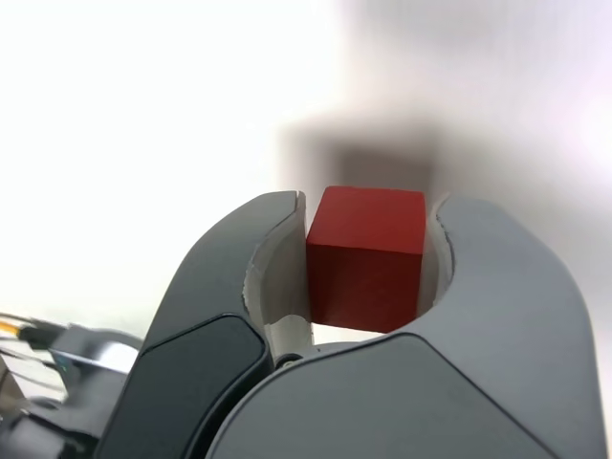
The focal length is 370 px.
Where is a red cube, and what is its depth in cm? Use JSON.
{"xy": [365, 255], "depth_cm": 11.7}
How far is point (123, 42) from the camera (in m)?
0.179
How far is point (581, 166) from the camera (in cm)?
17.6
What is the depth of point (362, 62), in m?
0.165
